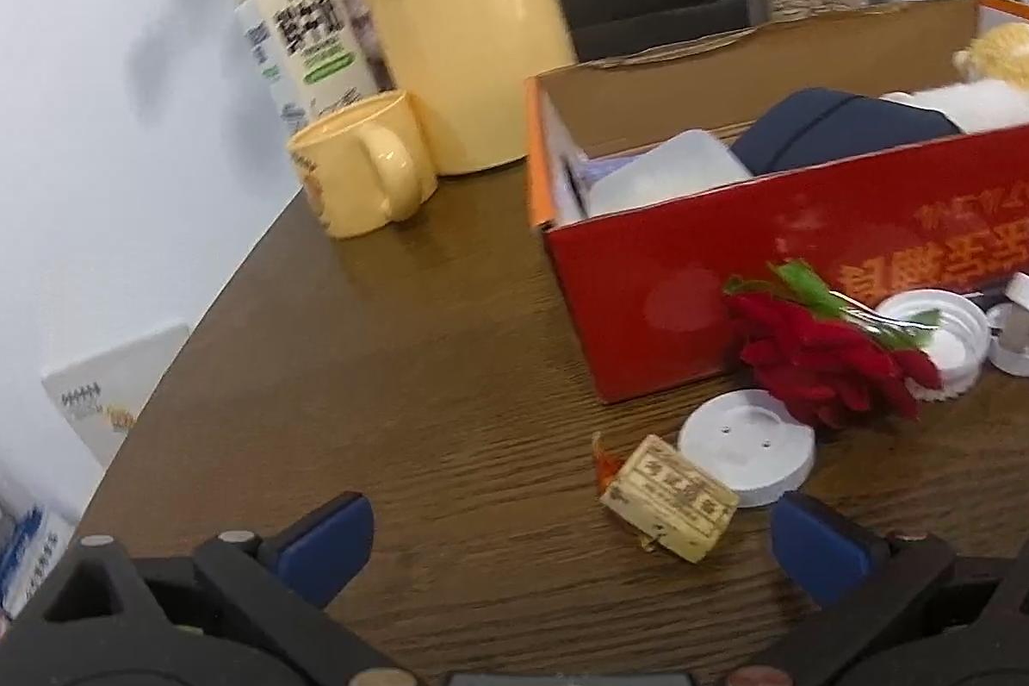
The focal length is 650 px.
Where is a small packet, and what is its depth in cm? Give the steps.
Location: (669, 495)
Edge pixels: (629, 526), (683, 455)
Apparent size = √((683 - 629)² + (526 - 455)²) = 89 px
Actual size ≈ 2.4 cm
Distance from the camera = focal length · actual size / apparent size = 650 · 2.4 / 89 = 17.5 cm
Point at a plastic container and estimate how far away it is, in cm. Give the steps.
Location: (665, 171)
Edge pixels: (589, 191), (731, 151)
Apparent size = √((731 - 589)² + (191 - 151)²) = 148 px
Actual size ≈ 6.0 cm
Distance from the camera = focal length · actual size / apparent size = 650 · 6.0 / 148 = 26.4 cm
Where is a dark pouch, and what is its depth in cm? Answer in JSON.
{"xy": [845, 126], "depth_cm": 24.8}
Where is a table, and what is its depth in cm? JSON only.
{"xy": [406, 351], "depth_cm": 29.5}
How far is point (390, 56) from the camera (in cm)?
43.4
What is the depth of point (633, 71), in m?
0.37
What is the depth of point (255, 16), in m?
0.45
